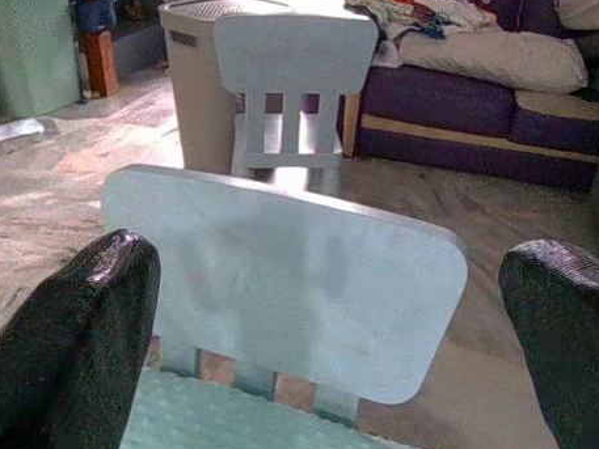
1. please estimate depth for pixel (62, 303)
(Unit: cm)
7.2 centimetres.
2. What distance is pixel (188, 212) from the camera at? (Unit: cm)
54.9 centimetres.
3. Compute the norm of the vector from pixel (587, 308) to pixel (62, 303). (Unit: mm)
73 millimetres.
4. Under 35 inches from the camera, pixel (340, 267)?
Yes.
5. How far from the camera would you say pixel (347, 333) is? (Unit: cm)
53.6 centimetres.
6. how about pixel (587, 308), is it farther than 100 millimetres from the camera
No.
